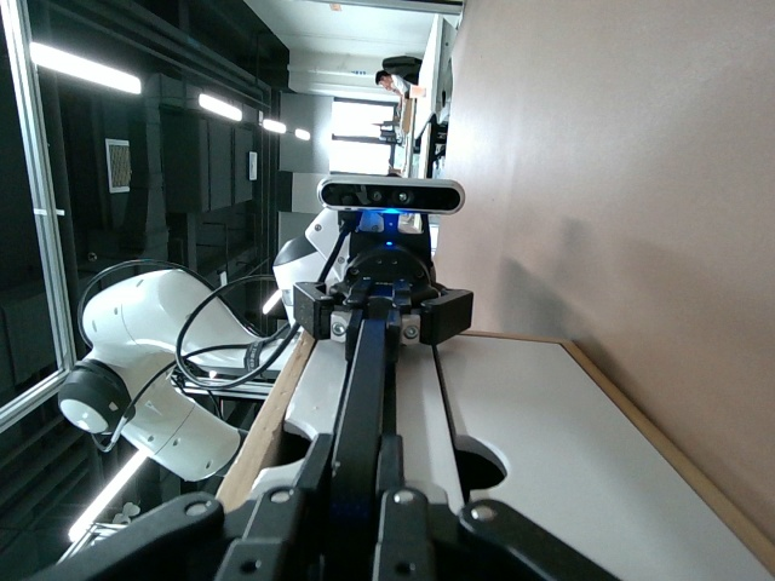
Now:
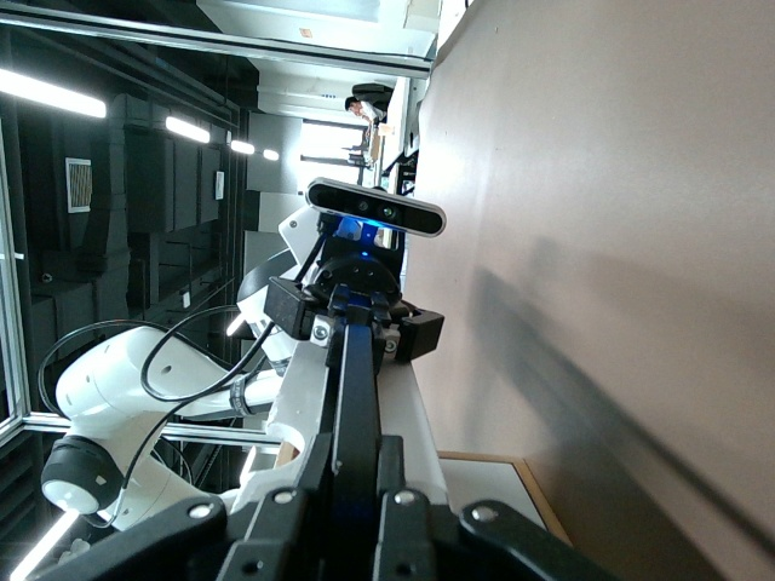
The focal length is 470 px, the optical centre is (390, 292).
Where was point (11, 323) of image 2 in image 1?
[55, 279]
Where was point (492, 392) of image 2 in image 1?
[534, 289]
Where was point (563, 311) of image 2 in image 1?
[619, 155]
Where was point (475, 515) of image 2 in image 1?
on the gripper
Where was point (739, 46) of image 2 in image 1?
out of view
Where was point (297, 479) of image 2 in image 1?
on the gripper
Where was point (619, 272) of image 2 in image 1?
[692, 68]
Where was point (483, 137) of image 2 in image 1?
[522, 32]
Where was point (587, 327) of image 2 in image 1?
[650, 154]
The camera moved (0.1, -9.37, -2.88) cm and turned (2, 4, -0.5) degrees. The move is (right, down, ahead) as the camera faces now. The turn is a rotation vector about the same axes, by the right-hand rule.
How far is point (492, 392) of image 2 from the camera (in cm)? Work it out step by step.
Match in image 1: (534, 289)
Lens distortion: small
Without the rotation = (534, 289) rotated by (-2, -4, 0.5) degrees = (499, 306)
Shift in y = 306 - 392 = -86 px
Pixels from centre = 306 - 292 = 14 px
Depth = (focal length * move down - pixels from centre * move ahead) / shift = (470 * (-9.37) - 14 * (-2.88)) / (-86) = (-4403.9 - (-40.32)) / (-86) = -4363.58 / (-86) = 50.7 cm
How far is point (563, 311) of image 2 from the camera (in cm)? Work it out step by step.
Match in image 1: (619, 155)
Lens distortion: small
Without the rotation = (619, 155) rotated by (-2, -4, 0.5) degrees = (579, 178)
Shift in y = 178 - 311 = -133 px
Pixels from centre = 178 - 292 = -114 px
Depth = (focal length * move down - pixels from centre * move ahead) / shift = (470 * (-9.37) - (-114) * (-2.88)) / (-133) = (-4403.9 - 328.32) / (-133) = -4732.22 / (-133) = 35.6 cm
